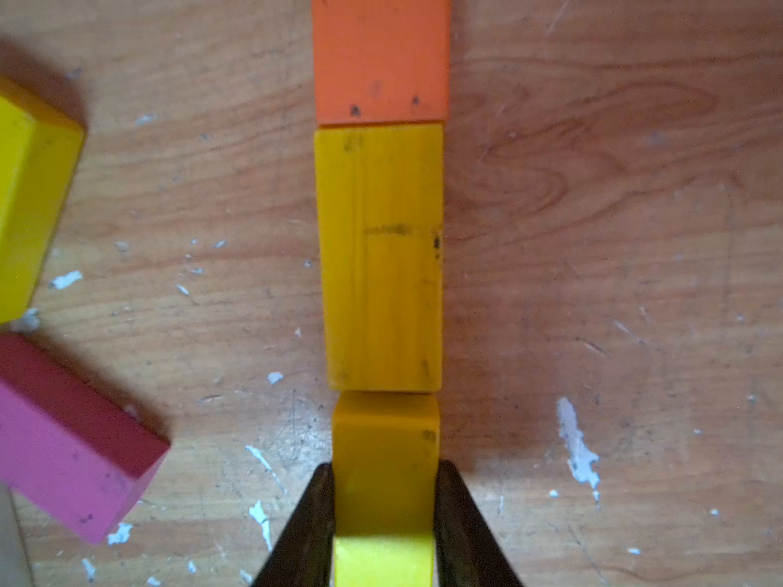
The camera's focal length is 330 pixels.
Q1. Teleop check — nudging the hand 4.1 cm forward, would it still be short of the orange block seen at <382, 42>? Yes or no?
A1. No.

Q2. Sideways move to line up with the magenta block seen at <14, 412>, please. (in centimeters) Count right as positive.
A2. -10.7

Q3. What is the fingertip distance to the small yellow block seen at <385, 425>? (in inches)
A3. 1.0

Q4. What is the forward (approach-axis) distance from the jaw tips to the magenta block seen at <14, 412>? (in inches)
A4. 0.3

